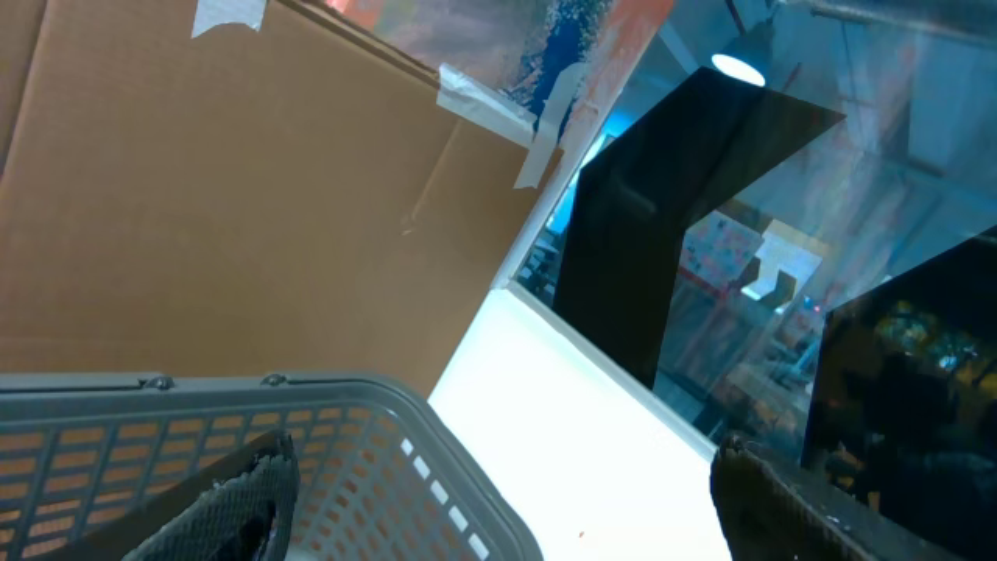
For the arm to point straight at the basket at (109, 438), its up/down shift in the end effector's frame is 8 in down.
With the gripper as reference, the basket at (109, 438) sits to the left.
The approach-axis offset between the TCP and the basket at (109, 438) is 9 in.
